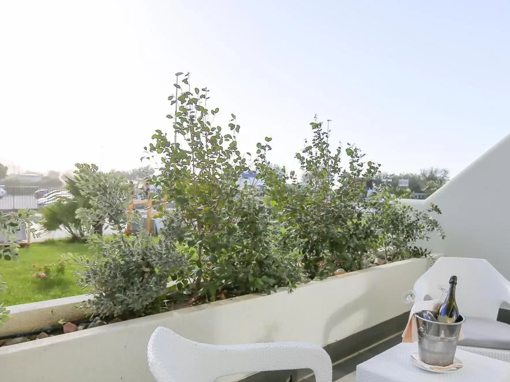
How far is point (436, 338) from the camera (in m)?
1.79
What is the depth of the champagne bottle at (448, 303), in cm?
181.6
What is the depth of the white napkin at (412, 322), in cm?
186.7
